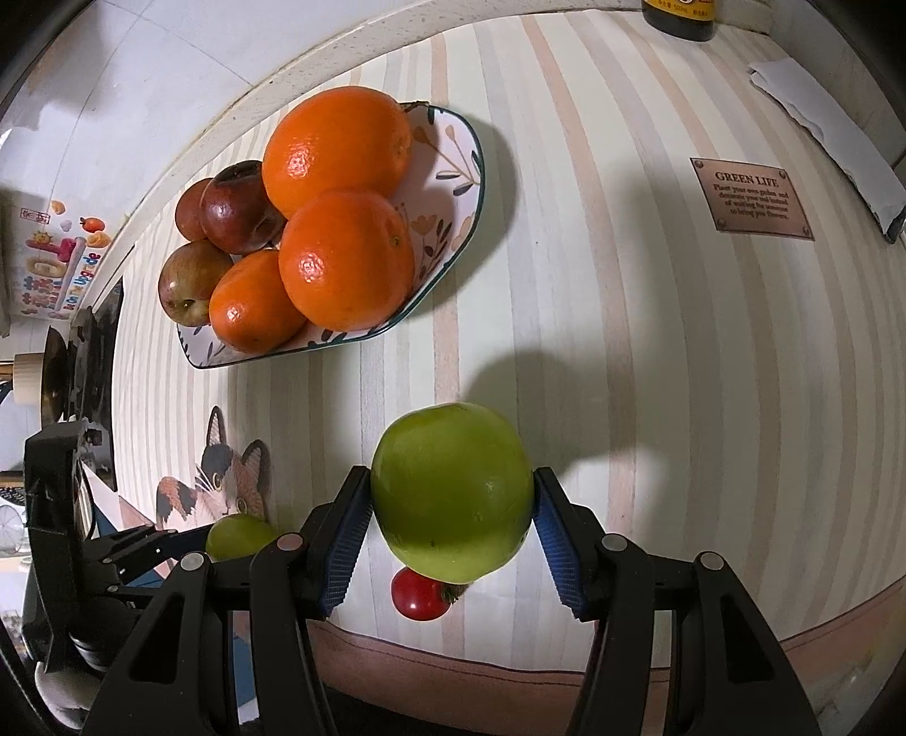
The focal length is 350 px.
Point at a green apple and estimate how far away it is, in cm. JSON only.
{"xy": [451, 471], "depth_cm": 9.3}
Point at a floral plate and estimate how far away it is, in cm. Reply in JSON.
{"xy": [439, 197], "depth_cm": 16.8}
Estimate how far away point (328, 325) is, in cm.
14.0
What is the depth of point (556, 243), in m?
0.155
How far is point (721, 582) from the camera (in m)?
0.051
